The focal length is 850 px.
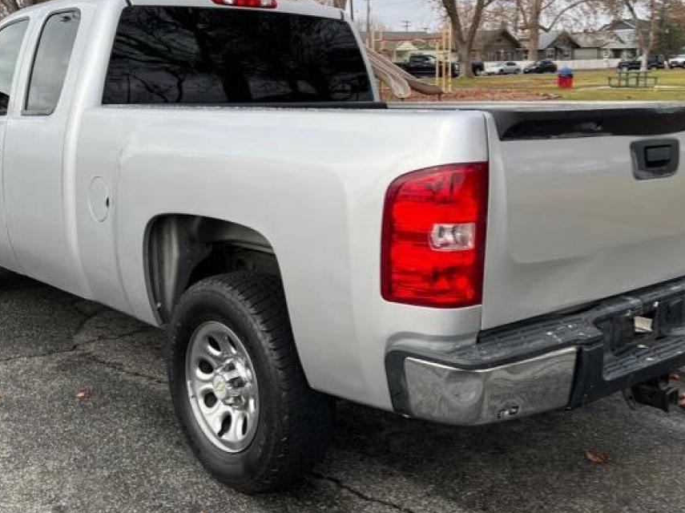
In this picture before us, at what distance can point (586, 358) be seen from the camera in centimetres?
267

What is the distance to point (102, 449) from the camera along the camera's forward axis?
3686 mm

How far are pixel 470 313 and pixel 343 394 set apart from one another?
539 mm

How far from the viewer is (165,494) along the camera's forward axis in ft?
10.8

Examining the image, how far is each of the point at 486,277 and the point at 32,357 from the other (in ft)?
10.5

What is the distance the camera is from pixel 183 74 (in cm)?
415

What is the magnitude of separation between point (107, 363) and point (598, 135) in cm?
305

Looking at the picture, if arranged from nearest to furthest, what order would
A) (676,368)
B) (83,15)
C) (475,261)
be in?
1. (475,261)
2. (676,368)
3. (83,15)

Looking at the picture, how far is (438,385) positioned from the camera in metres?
2.52

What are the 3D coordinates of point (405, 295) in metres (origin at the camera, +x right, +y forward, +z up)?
(0.19, 2.55, -0.12)

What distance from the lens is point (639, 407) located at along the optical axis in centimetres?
415

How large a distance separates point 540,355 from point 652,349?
69cm

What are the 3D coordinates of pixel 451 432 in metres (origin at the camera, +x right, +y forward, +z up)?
(0.50, 3.92, -0.80)

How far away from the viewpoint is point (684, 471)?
3.56 metres

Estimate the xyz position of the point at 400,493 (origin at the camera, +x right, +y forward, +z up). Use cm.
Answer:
(23, 334, -92)

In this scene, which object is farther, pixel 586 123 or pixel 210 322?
pixel 210 322

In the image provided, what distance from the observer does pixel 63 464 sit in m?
3.55

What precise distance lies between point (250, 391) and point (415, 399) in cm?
85

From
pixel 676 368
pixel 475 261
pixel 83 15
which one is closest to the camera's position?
pixel 475 261

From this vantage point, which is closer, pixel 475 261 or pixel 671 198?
pixel 475 261

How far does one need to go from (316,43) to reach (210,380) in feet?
6.80

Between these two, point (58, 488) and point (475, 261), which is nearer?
point (475, 261)

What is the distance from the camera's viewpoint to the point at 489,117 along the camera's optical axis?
2.49 meters
